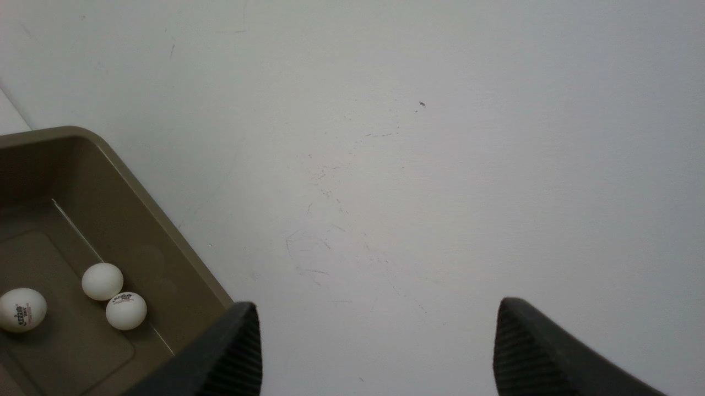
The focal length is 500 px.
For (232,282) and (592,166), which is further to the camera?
(232,282)

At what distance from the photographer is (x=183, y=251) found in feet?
1.797

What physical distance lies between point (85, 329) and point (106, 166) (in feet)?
0.567

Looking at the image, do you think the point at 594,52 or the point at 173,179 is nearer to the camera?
the point at 594,52

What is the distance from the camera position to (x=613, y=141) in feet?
1.246

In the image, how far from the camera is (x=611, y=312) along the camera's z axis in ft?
1.364

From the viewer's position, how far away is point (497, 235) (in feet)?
1.424

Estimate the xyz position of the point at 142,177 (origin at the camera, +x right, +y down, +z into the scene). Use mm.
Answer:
(-249, -33, 567)

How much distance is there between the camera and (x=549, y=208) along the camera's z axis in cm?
41.1

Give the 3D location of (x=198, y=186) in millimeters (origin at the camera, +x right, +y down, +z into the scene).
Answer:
(-179, -22, 541)

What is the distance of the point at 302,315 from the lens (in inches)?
21.15

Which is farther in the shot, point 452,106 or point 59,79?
point 59,79

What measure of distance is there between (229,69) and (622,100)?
346 millimetres

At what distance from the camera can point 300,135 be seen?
479 millimetres

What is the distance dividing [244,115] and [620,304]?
0.379 meters

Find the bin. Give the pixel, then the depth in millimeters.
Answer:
(141,193), 550 millimeters

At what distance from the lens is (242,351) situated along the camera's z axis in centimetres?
10.1

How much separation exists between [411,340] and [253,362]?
0.405 m
